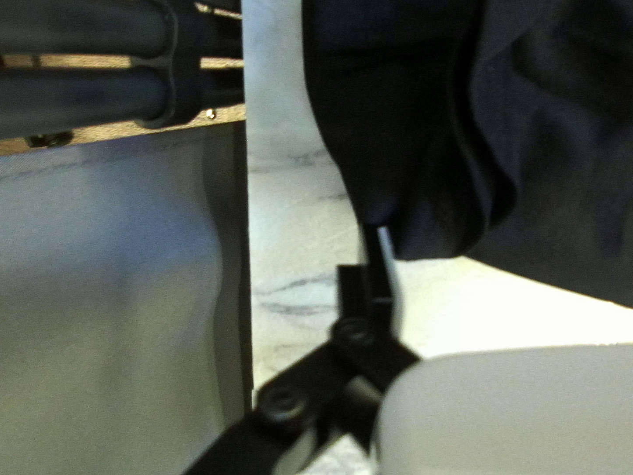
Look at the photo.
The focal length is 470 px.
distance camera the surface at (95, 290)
17.5 centimeters from the camera.
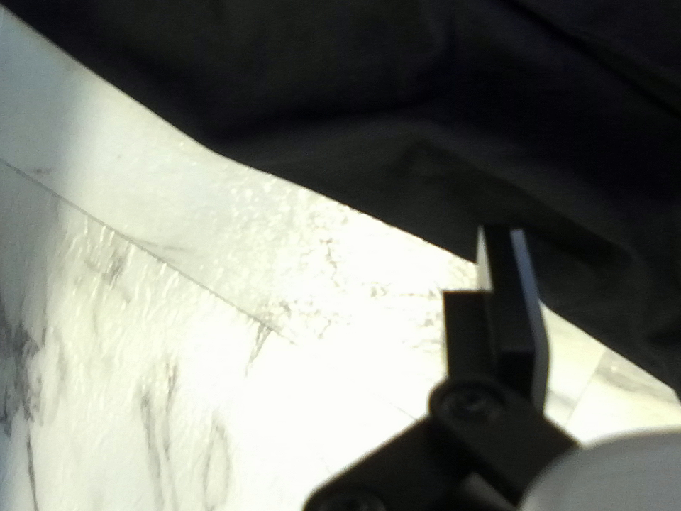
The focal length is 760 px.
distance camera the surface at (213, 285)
34.2 centimeters from the camera.
